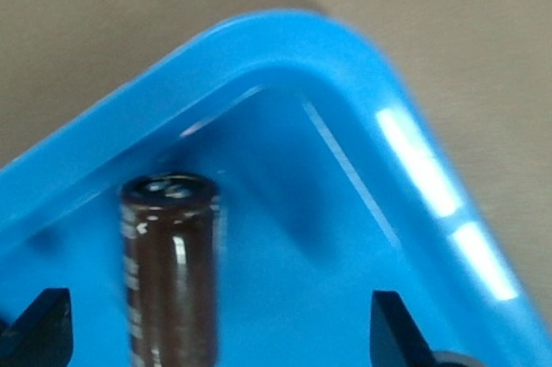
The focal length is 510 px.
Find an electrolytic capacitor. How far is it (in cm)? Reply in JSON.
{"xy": [171, 278], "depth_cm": 14.3}
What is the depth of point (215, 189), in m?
0.149
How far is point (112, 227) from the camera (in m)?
0.168
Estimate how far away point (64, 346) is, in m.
0.145
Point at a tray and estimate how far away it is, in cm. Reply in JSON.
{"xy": [405, 147], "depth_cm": 13.1}
